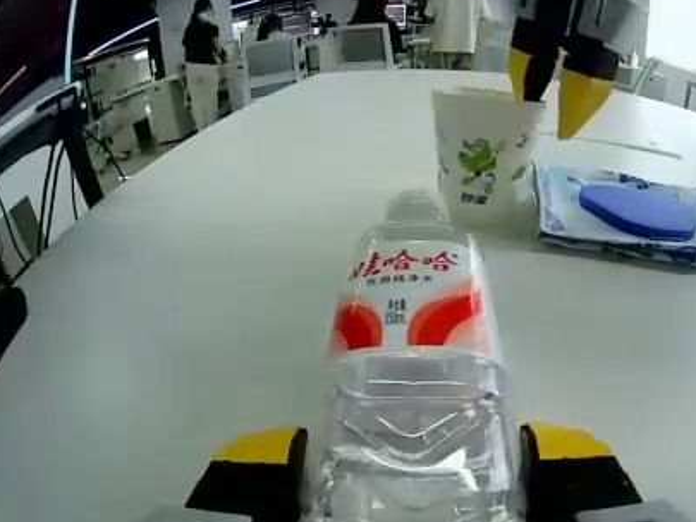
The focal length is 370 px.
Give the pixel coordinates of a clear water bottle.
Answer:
[411,378]

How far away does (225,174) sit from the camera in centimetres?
36.4

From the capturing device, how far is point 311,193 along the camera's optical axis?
0.295m

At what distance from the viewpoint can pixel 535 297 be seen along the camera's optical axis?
6.56 inches

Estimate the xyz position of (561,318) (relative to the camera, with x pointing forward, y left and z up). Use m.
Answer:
(0.152, -0.102, -0.028)

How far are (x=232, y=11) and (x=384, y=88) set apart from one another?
14.446 feet

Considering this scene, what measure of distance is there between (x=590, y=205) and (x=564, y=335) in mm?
126

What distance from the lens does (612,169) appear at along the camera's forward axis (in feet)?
0.947

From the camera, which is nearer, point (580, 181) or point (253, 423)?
point (253, 423)

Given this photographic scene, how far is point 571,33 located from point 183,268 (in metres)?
0.277

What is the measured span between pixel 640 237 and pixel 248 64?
2.969 metres

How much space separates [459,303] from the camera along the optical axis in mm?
97

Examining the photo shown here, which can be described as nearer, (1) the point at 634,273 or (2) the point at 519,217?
(1) the point at 634,273

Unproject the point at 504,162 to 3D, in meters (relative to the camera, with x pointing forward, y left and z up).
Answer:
(0.196, -0.091, 0.060)

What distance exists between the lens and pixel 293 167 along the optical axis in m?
0.349

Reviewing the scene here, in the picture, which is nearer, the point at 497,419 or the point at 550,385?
the point at 497,419

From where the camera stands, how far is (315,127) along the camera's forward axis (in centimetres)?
46.4

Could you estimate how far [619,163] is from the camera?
0.984ft
